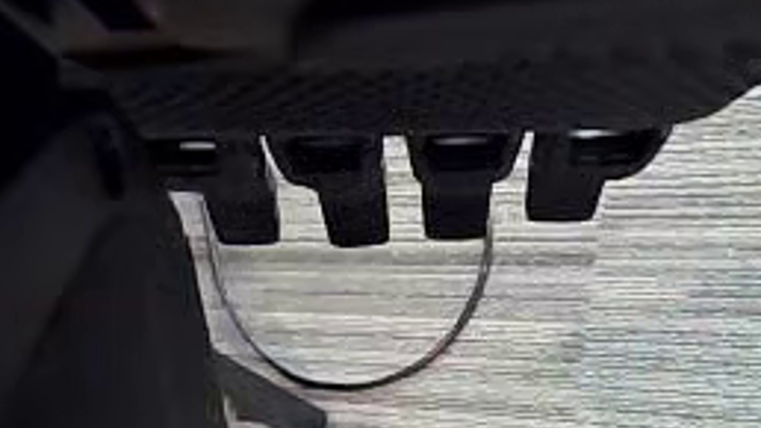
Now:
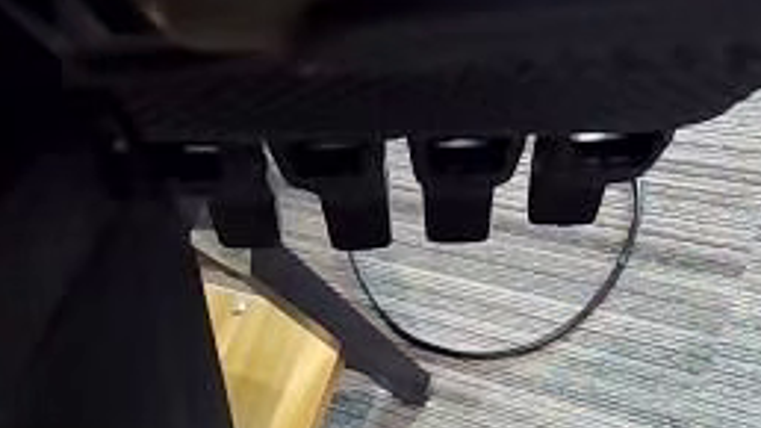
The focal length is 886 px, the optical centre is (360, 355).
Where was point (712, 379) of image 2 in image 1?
[587, 364]
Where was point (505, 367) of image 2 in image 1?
[397, 390]
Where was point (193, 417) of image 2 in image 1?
on the gripper
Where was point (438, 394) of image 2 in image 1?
out of view
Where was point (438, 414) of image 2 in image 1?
out of view
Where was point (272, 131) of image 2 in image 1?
on the gripper
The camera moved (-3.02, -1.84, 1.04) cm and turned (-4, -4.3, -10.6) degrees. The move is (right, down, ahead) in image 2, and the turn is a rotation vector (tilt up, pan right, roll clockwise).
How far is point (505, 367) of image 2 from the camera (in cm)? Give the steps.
Same point in image 1: (397, 390)
Lens distortion: small
Corrected for the turn = (397, 390) rotated by (4, 4.3, 10.6) degrees = (462, 341)
Shift in x = 462 - 505 = -43 px
Pixels from centre = 462 - 360 = 102 px
Depth = (focal length · move right - pixels from centre · move ahead) / shift = (886 · (-3.02) - 102 · 1.04) / (-43) = (-2675.72 - 106.08) / (-43) = -2781.8 / (-43) = 64.7 cm
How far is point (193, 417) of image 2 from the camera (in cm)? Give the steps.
Same point in image 1: it moves with the camera, so can't triangulate
Depth ≈ 6.3 cm
